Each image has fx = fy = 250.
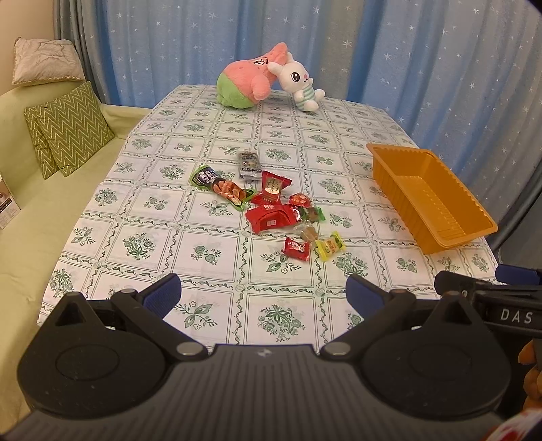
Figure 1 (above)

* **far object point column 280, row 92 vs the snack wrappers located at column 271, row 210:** Point column 280, row 92
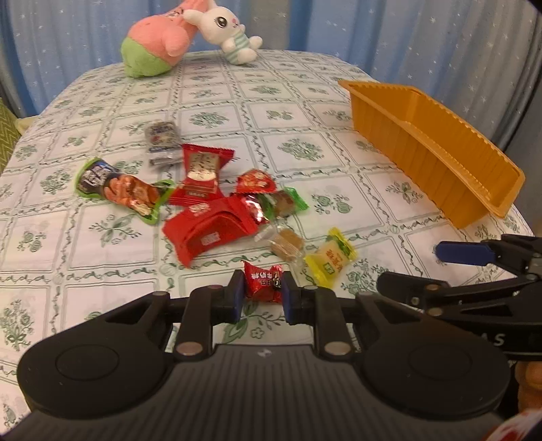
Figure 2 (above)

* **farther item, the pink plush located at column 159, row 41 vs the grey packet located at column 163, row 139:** The pink plush
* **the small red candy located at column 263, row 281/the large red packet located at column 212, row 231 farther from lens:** The large red packet
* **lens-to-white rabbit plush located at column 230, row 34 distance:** 17 inches
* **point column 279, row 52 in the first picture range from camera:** 24 inches
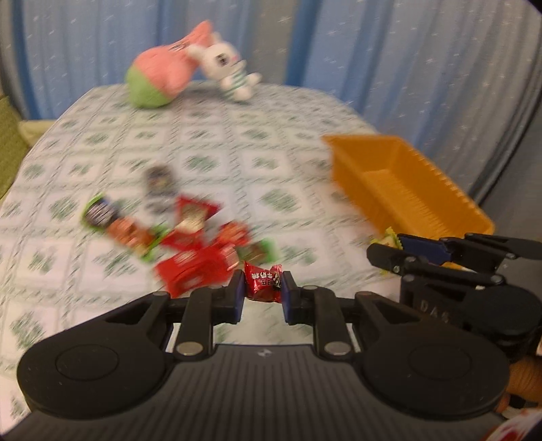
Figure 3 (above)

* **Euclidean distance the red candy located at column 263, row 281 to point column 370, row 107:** 37 inches
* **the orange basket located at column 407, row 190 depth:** 16 inches
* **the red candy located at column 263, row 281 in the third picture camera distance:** 6 inches
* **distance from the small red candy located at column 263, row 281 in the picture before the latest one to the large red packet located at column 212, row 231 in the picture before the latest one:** 2 inches
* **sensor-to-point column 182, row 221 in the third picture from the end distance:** 14 inches
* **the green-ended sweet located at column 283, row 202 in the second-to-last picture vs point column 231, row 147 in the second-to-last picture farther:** Point column 231, row 147 in the second-to-last picture
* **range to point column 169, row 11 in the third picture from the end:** 30 inches
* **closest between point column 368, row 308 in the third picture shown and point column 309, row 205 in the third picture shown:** Point column 368, row 308 in the third picture shown
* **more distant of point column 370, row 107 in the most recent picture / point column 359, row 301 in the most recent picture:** Point column 370, row 107 in the most recent picture
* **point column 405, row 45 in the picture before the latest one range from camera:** 26 inches
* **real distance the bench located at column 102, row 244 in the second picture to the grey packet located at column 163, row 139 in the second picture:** 5 inches
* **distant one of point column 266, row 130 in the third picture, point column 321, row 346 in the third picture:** Point column 266, row 130 in the third picture
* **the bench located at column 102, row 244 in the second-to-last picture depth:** 7 inches
